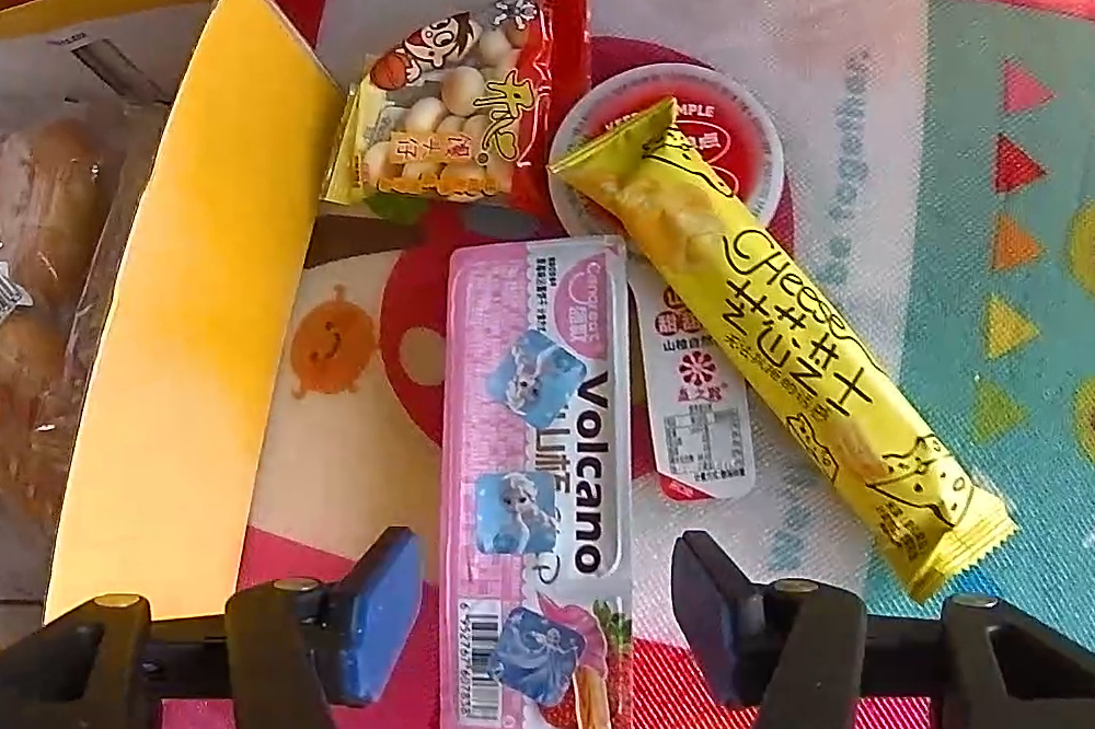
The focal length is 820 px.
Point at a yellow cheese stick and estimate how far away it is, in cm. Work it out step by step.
Position in the image: (785, 338)
Edges: (745, 380), (835, 305)
Apparent size = sqrt((835 - 745)**2 + (380 - 305)**2) = 117 px
Actual size ~ 2.7 cm
Depth = focal length * actual size / apparent size = 820 * 2.7 / 117 = 18.9 cm
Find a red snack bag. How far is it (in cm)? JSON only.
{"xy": [468, 108], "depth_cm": 22.3}
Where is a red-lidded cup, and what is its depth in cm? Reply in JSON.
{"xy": [736, 141], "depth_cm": 20.3}
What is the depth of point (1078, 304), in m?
0.182
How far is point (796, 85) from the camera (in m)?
0.214
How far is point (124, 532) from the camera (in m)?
0.169
